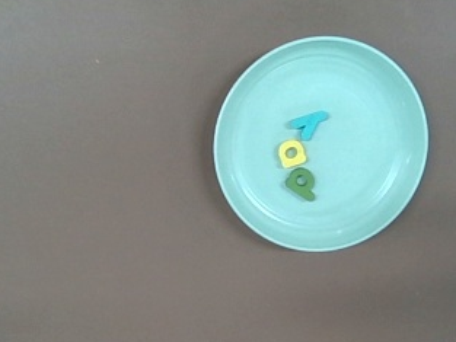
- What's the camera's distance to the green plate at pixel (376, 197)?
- 54.9 centimetres.
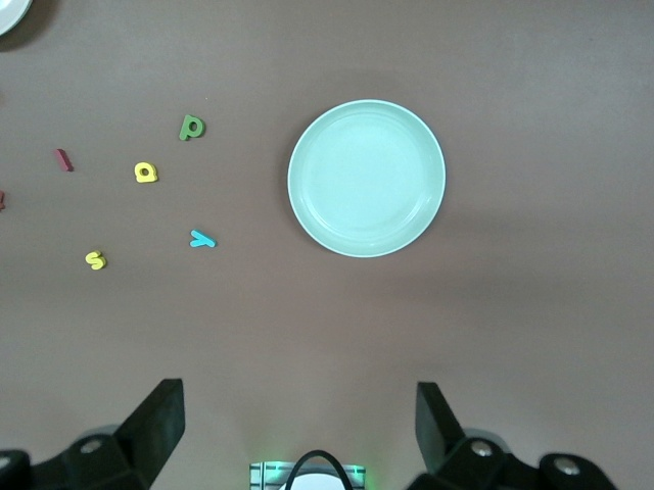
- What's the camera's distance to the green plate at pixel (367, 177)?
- 51.6 centimetres.
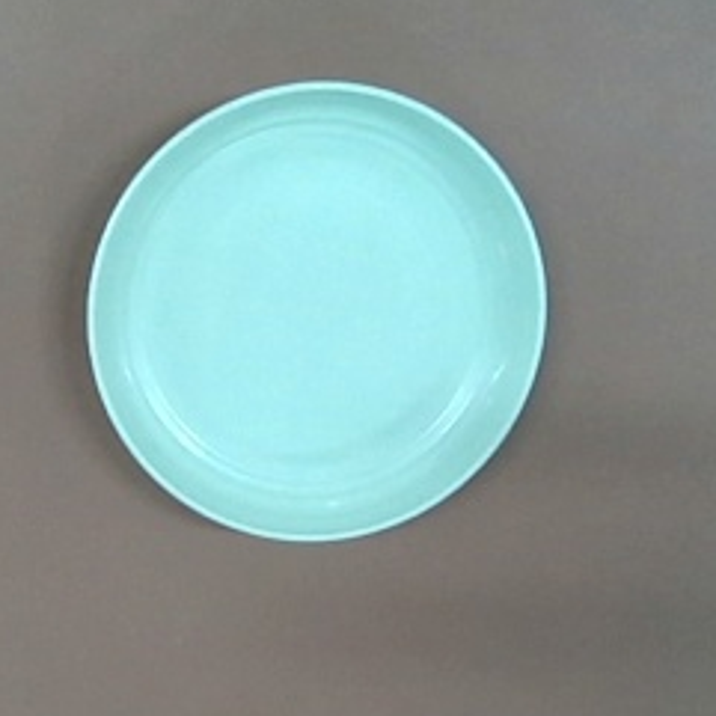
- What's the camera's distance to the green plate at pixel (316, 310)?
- 51.6 centimetres.
